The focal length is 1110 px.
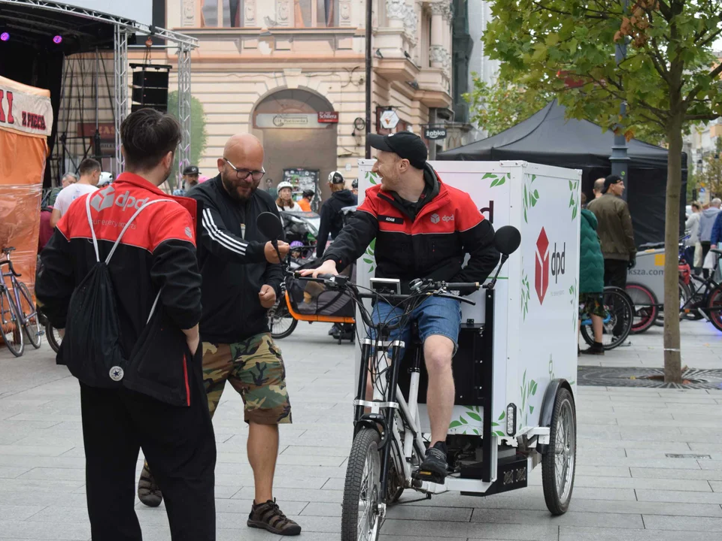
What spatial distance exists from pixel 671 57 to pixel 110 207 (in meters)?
6.95

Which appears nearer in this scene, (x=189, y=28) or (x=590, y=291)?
(x=590, y=291)

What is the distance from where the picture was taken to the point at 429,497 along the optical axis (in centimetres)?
514

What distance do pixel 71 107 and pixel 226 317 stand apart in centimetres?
2172

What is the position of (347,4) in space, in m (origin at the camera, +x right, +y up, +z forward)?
(-0.45, 8.66, 36.19)

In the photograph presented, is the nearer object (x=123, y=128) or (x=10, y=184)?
(x=123, y=128)

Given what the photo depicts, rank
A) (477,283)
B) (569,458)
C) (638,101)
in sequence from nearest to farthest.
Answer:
(477,283), (569,458), (638,101)

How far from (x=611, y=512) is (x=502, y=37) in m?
5.88

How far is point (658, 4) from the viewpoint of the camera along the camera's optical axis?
9741 millimetres

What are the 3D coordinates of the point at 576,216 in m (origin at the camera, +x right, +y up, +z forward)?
(1.20, 0.30, 6.16)

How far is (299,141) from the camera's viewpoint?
36.5 meters

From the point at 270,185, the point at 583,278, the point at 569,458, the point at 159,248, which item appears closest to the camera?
the point at 159,248

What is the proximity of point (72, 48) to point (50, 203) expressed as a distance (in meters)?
8.15

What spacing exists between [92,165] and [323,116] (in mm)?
25389

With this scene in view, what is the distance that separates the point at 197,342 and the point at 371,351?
95 centimetres

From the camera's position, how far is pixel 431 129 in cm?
3925

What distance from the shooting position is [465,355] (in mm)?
5156

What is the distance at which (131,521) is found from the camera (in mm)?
3946

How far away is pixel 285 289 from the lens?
536 centimetres

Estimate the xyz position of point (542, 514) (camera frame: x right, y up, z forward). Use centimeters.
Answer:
(92, -124, 566)

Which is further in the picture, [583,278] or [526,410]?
[583,278]

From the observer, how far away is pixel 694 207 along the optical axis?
88.1 feet

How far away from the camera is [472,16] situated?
67.2 m
